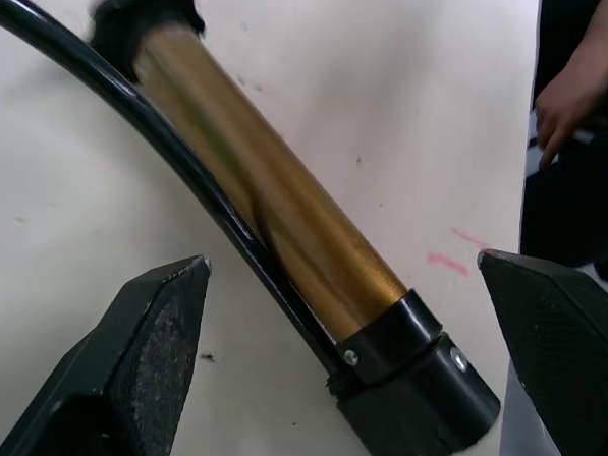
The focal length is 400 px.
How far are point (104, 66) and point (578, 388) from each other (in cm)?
11.7

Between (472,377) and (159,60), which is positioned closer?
(472,377)

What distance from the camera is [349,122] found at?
19.7 cm

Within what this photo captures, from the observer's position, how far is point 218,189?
12.2 centimetres

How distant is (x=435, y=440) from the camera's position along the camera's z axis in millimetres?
110

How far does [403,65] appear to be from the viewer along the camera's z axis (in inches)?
9.17

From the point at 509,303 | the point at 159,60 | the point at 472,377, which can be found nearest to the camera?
the point at 509,303

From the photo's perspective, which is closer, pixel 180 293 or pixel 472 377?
pixel 180 293

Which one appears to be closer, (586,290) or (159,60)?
(586,290)

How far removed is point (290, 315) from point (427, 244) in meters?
0.082

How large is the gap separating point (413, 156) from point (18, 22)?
0.164 metres

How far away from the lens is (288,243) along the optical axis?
0.408 feet

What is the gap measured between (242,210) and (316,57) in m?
0.117

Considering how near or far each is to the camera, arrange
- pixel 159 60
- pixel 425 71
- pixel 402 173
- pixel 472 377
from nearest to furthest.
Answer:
pixel 472 377 → pixel 159 60 → pixel 402 173 → pixel 425 71

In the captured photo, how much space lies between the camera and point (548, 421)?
0.075 m

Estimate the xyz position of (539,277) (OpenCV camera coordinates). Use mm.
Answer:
(45, 10, 76)

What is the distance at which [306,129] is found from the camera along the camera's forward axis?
18.5cm

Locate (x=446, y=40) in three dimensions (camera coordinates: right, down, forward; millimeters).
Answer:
(94, -124, 261)

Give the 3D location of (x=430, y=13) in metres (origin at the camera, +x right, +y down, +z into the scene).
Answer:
(0.086, -0.146, 0.268)

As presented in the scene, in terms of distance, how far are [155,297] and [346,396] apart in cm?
7.2

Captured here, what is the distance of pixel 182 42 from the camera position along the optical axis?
0.493ft

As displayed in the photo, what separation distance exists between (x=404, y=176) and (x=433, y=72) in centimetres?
8.9

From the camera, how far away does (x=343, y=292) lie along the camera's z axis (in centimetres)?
11.8
